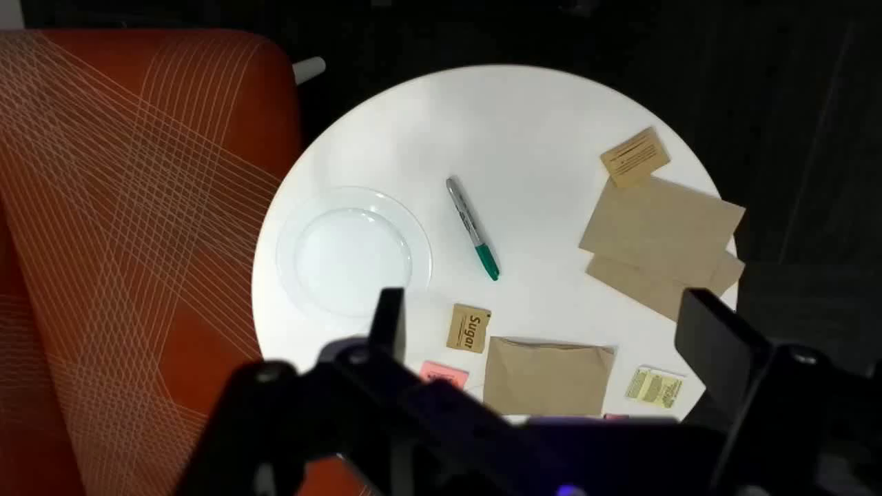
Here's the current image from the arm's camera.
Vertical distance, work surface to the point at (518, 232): 0 centimetres.
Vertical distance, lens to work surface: 57 centimetres.
